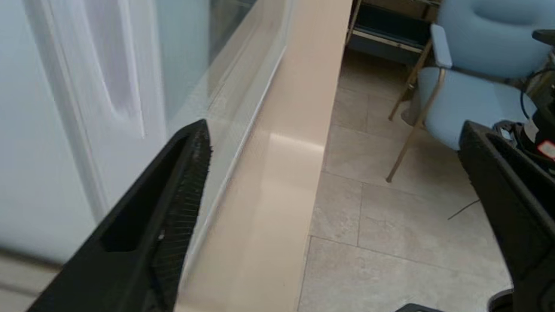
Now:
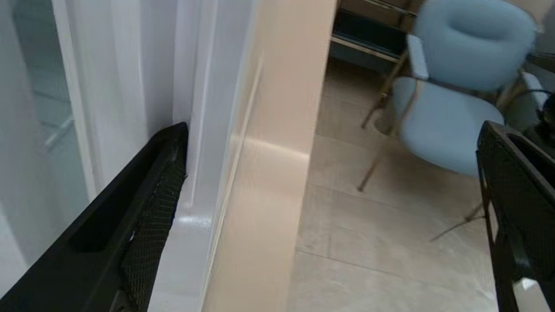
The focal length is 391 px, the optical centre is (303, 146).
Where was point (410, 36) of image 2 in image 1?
[434, 26]
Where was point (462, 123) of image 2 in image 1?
[489, 110]
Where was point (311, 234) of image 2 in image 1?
[340, 223]
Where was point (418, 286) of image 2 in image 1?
[449, 273]
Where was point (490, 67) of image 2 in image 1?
[517, 53]
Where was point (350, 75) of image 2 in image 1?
[377, 68]
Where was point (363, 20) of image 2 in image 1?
[387, 13]
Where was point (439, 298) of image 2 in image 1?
[471, 286]
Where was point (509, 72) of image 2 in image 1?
[539, 57]
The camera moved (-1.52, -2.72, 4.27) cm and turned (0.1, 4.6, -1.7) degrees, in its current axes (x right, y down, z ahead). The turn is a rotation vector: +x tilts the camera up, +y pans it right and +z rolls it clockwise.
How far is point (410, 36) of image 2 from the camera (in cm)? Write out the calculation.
In image 1: (434, 26)
Lens distortion: small
Corrected for the turn = (434, 26) rotated by (-0.1, -4.6, 1.7) degrees = (403, 33)
Parallax in x = 403 − 410 = -7 px, too small to triangulate
Depth by eye ≈ 156.6 cm
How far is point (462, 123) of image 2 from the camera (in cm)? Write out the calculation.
In image 1: (489, 110)
Lens distortion: small
Corrected for the turn = (489, 110) rotated by (-0.1, -4.6, 1.7) degrees = (453, 117)
Parallax in x = 453 − 462 = -9 px, too small to triangulate
Depth by eye ≈ 153.7 cm
